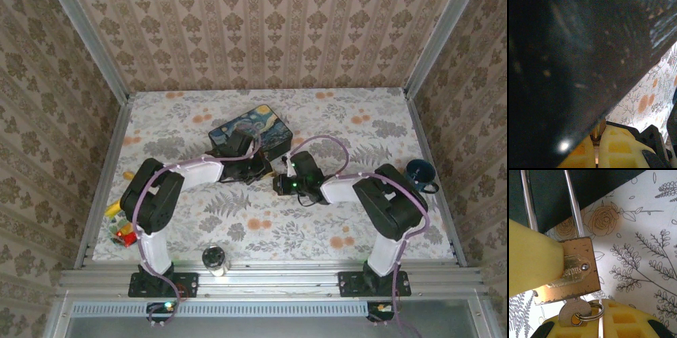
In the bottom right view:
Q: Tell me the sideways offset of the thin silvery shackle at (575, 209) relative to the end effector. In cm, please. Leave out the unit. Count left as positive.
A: +1.2
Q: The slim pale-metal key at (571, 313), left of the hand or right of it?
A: left
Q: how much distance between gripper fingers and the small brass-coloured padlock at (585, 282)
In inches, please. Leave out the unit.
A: 1.6
